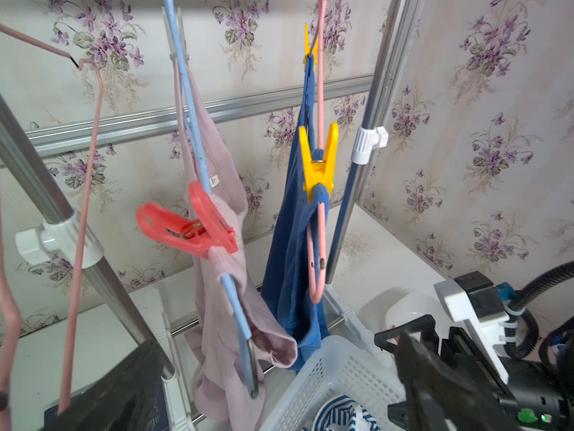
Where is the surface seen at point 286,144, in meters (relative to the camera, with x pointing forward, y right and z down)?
(0.674, -0.002, -0.184)

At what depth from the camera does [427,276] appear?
0.692m

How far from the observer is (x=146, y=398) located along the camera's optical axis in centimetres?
8.5

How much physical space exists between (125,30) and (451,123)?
72.2 centimetres

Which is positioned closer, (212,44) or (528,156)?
(212,44)

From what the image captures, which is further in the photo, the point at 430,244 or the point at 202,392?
the point at 430,244

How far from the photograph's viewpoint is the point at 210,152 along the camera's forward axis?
10.51 inches

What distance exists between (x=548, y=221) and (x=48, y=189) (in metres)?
0.822

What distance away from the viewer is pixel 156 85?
431mm

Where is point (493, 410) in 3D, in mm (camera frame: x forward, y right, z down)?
(65, 53, 47)

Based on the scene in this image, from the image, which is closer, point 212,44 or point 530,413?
point 530,413

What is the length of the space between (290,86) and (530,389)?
1.967 ft

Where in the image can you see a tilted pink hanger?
[320, 93]

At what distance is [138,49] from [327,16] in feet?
1.304

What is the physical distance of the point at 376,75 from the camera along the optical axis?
310 mm

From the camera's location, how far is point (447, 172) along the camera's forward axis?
67.6 centimetres

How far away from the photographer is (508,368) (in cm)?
25.2

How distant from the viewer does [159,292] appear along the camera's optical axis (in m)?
0.605

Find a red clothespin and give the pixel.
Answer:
(188, 228)

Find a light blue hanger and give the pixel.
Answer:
(201, 149)
